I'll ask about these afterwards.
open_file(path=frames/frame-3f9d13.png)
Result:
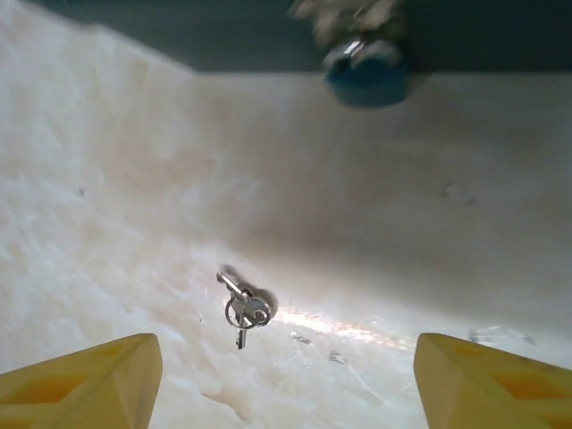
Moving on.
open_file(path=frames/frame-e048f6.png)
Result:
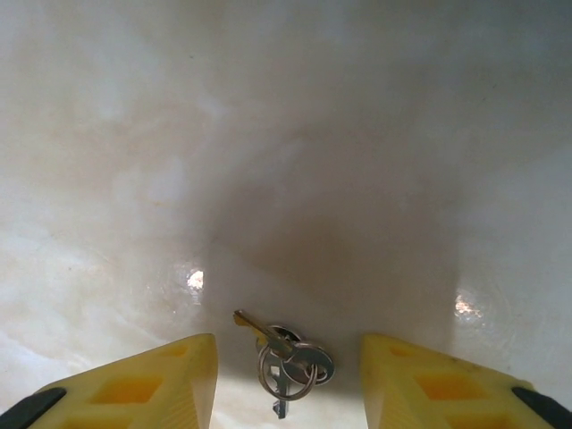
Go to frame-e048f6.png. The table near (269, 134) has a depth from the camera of 82 mm.
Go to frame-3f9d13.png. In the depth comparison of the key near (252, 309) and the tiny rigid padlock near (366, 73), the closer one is the tiny rigid padlock.
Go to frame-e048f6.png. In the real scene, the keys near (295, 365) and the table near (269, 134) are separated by 59 mm, point to point.
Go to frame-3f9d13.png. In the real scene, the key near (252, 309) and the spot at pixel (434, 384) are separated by 88 mm, point to point.
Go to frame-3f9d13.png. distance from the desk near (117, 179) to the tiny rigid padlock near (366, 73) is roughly 132 mm
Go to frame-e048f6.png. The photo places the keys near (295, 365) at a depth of 92 mm.
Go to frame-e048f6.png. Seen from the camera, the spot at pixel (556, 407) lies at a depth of 57 mm.
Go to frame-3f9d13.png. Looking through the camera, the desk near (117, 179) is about 175 mm away.
